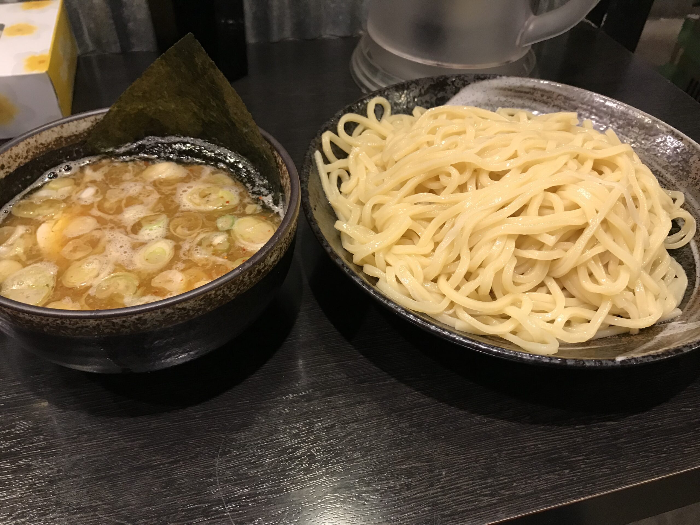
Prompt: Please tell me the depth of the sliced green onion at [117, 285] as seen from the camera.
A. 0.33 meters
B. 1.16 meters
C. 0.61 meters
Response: A. 0.33 meters

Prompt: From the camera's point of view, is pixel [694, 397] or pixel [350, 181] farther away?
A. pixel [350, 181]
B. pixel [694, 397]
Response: A. pixel [350, 181]

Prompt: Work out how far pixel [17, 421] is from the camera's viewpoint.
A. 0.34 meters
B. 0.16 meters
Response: A. 0.34 meters

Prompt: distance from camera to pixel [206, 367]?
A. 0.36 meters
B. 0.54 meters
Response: A. 0.36 meters

